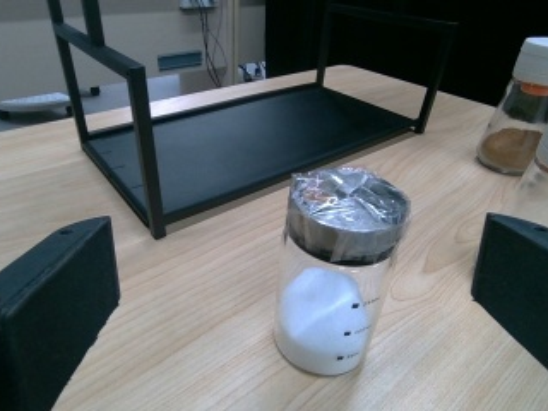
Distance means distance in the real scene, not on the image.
Query: For the log: distance between the spot at pixel (156, 369) and the spot at pixel (69, 268)? Use a full sentence.
Result: distance from the spot at pixel (156, 369) to the spot at pixel (69, 268) is roughly 184 mm
Query: Range to the spot at pixel (182, 129)? Use a full sentence.
Result: Relative to the camera, the spot at pixel (182, 129) sits at a depth of 482 mm.
Query: Roughly how far is the spot at pixel (14, 214) from the spot at pixel (122, 249) in the actual scene? Use a full sentence.
Result: The spot at pixel (122, 249) lies at a distance from the spot at pixel (14, 214) of about 124 mm.
Query: Is the distance from the camera to the spot at pixel (14, 214) greater than the distance to the spot at pixel (156, 369)? Write 1 for yes and 0 for no.
Result: 1
Query: Quick one: how much further out is the spot at pixel (105, 19) than the spot at pixel (122, 249)? Use a full sentence.
Result: From the camera, the spot at pixel (105, 19) is more distant than the spot at pixel (122, 249) by 1122 mm.
Query: Find the distance between the spot at pixel (182, 129) and the spot at pixel (105, 19). Use a full sentence.
Result: The spot at pixel (105, 19) lies at a distance from the spot at pixel (182, 129) of about 1275 mm.
Query: I need to know if the spot at pixel (69, 268) is closer than 50 mm to the camera. Write 1 for yes and 0 for no.
Result: 0
